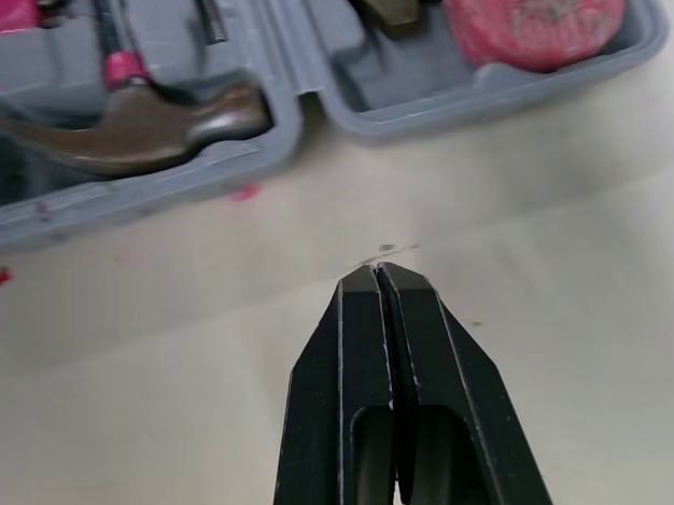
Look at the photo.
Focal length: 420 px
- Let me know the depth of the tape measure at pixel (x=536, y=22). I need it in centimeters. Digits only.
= 13.6
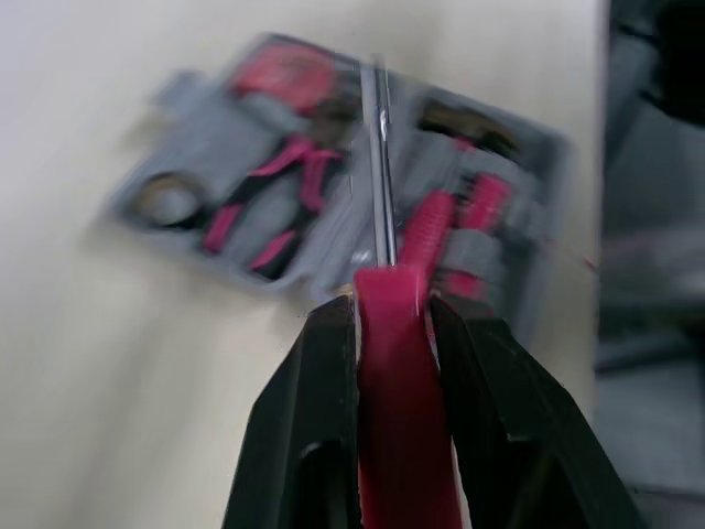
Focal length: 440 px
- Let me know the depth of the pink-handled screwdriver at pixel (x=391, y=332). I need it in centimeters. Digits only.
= 8.9
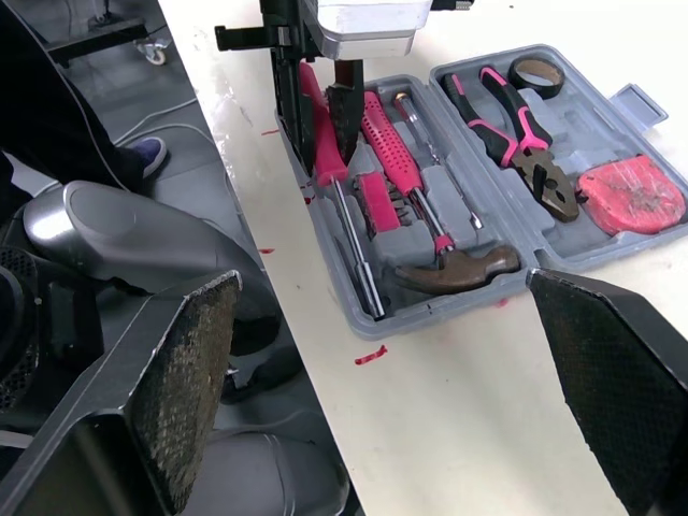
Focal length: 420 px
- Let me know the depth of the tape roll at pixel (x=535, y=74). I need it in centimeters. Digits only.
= 33.4
